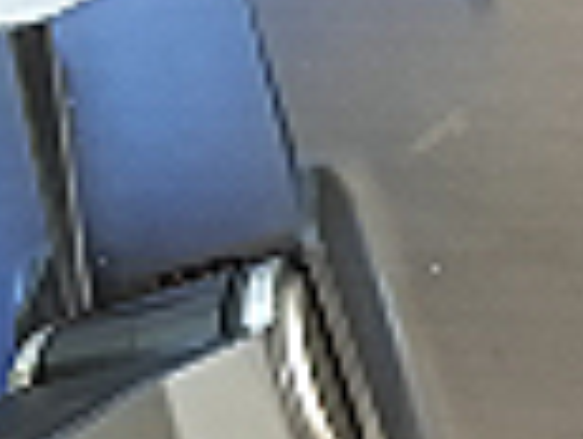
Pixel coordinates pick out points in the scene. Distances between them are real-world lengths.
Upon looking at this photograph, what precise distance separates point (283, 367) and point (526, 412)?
0.15 metres

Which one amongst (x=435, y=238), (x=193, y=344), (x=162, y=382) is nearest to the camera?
(x=162, y=382)

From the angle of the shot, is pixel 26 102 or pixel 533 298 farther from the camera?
pixel 26 102

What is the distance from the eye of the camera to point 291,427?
13.63 inches

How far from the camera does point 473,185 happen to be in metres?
0.43

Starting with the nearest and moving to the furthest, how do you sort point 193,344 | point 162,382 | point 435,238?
point 162,382, point 193,344, point 435,238

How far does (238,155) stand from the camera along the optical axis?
1.526 ft

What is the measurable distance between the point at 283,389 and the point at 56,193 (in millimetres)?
262

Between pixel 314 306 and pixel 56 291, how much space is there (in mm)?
202

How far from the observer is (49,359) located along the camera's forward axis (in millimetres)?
390

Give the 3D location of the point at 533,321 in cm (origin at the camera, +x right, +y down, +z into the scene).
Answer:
(13.8, 5.8, 40.7)

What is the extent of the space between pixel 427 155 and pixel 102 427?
27.4cm

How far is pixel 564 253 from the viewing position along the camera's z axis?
0.41m

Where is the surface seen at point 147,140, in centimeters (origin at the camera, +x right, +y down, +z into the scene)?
(-10.8, -6.0, 50.5)

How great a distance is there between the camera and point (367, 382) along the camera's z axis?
385mm

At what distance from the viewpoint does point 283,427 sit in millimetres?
343

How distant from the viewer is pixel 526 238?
1.357 ft

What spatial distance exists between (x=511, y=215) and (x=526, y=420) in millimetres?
117

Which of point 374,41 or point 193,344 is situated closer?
point 193,344

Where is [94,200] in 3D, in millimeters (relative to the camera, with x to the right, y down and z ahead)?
(-150, -14, 512)

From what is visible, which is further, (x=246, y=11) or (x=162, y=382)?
(x=246, y=11)

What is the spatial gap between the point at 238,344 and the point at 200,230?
15.7 cm

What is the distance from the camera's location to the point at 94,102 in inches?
20.94
